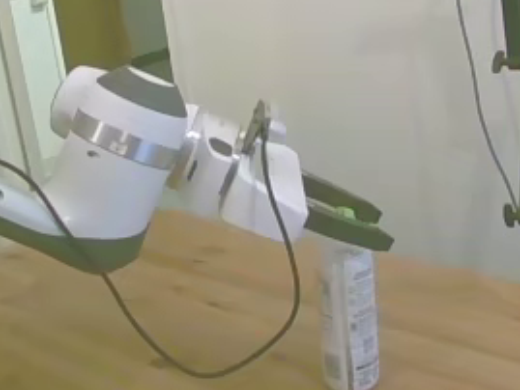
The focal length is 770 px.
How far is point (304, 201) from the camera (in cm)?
73.1
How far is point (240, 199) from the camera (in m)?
0.682
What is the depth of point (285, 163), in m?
0.799
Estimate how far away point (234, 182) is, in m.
0.685
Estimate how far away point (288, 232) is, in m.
0.683
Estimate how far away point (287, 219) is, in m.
0.678
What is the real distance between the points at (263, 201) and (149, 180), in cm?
10.4
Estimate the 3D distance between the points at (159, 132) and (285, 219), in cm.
13.8
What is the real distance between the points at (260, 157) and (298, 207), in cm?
11.7
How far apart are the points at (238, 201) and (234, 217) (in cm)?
1.5
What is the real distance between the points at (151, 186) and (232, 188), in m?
0.076
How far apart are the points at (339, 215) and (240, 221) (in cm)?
10.8
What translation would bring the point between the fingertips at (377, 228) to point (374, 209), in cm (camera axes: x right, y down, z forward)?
0.1, -1.6, 2.6
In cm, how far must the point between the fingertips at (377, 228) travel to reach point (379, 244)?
3.7
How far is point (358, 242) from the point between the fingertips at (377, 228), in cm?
4.8
